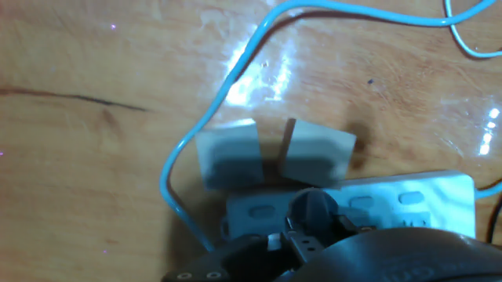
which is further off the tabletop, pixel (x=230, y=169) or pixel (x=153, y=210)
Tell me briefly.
Of pixel (x=230, y=169) and pixel (x=153, y=210), pixel (x=230, y=169) is higher.
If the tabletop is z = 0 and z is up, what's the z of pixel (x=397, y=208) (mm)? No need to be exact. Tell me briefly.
Pixel (x=397, y=208) is 32 millimetres above the tabletop.
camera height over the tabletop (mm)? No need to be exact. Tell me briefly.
The camera is 324 millimetres above the tabletop.
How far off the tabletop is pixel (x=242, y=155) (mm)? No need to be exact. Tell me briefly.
Measured up from the tabletop, pixel (x=242, y=155) is at 50 millimetres.
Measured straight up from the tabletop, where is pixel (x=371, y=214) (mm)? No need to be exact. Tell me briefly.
Relative to the tabletop, the height of pixel (x=371, y=214) is 31 millimetres.
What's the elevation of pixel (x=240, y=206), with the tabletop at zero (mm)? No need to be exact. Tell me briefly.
Relative to the tabletop, the height of pixel (x=240, y=206) is 28 millimetres.
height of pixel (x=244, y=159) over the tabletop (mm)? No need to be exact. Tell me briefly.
Measured up from the tabletop, pixel (x=244, y=159) is at 50 millimetres.
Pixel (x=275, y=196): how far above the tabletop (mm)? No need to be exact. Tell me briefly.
Pixel (x=275, y=196) is 29 millimetres above the tabletop.
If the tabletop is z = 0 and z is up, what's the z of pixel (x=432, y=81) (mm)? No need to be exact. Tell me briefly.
Relative to the tabletop, the height of pixel (x=432, y=81) is 0 millimetres.
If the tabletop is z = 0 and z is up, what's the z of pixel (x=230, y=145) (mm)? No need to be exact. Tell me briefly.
Pixel (x=230, y=145) is 50 millimetres above the tabletop.
